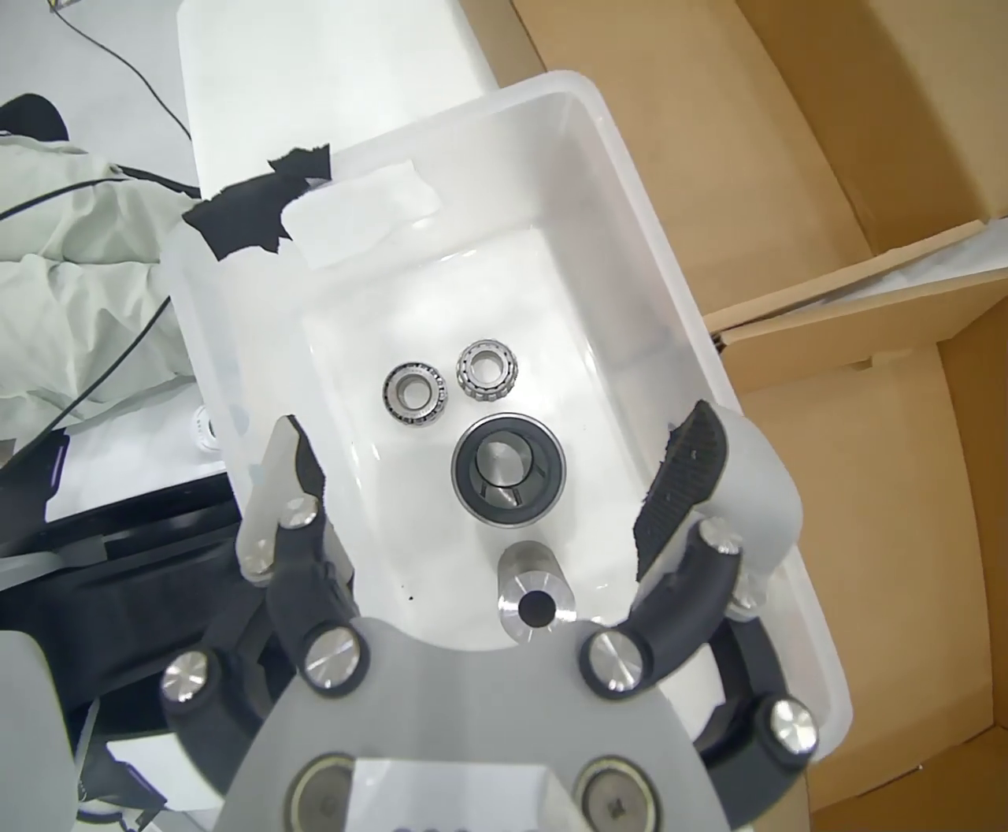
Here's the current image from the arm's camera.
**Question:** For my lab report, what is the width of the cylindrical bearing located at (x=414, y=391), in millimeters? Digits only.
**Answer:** 38

